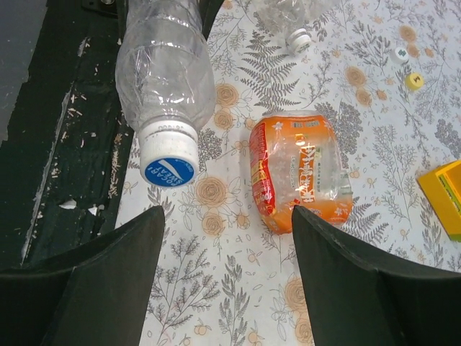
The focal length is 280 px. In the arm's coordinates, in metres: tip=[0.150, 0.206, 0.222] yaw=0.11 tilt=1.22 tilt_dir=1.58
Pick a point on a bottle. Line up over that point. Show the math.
Bottle: at (163, 72)
Where the gripper would land: (187, 247)
Offset right in the picture ≈ -0.039 m
Offset up in the picture ≈ 0.073 m
Picture right, in the arm's axes = (cos(yaw), sin(yaw)) = (cos(0.11), sin(0.11)) = (0.994, 0.110)
Picture up, in the arm's axes = (-sin(yaw), cos(yaw)) = (-0.110, 0.994)
Move = offset right · picture right + offset up · picture up = -0.039 · (0.994, 0.110) + 0.073 · (-0.110, 0.994) = (-0.047, 0.068) m
Target = tip + move = (0.150, 0.206) + (-0.047, 0.068) = (0.103, 0.274) m
Length of the move = √((-0.047)² + 0.068²) = 0.083 m
Lined up already (within 0.02 m)? 0.083 ≥ 0.02, so no
